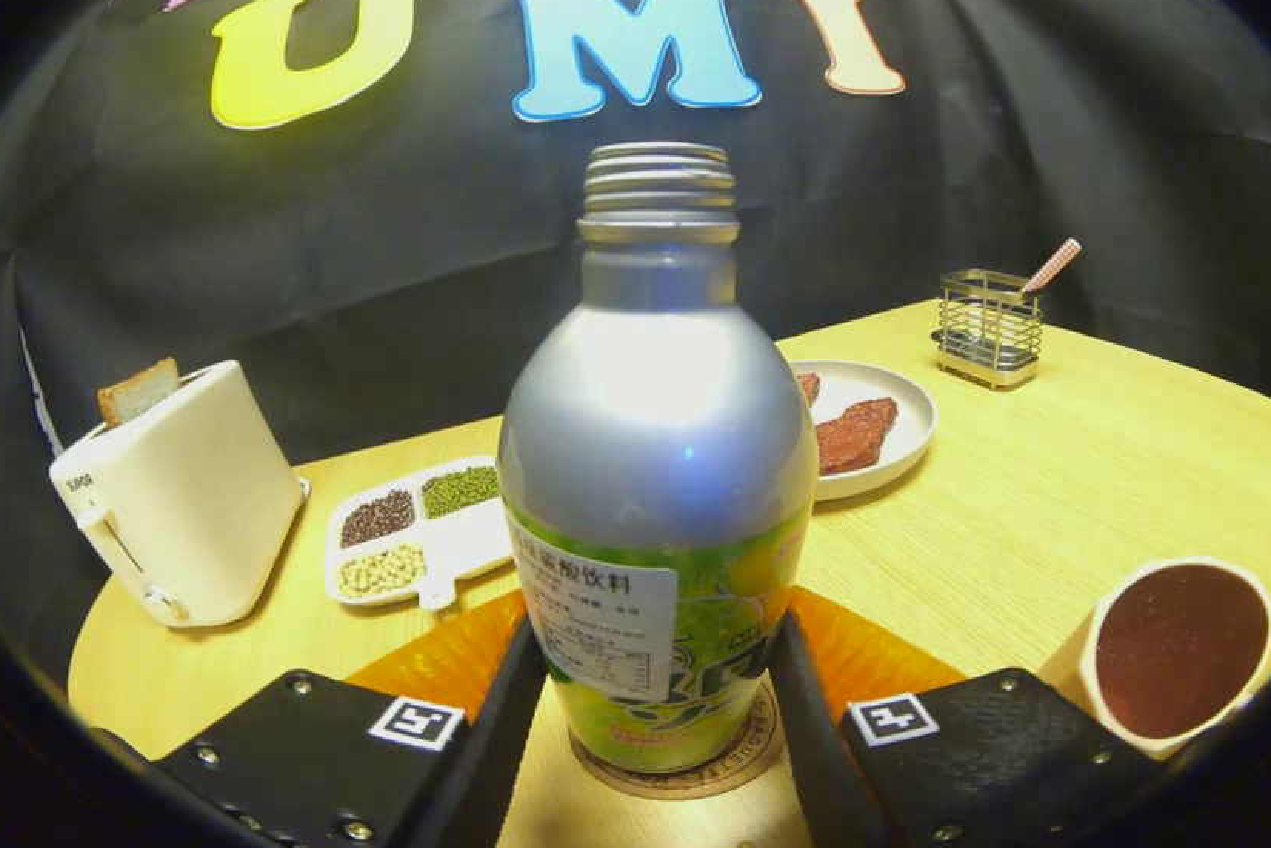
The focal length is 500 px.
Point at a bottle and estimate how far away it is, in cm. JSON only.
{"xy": [654, 457], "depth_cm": 7.5}
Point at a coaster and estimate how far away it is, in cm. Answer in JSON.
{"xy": [750, 753], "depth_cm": 12.7}
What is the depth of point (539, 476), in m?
0.08
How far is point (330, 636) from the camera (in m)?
0.21
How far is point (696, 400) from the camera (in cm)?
7.8
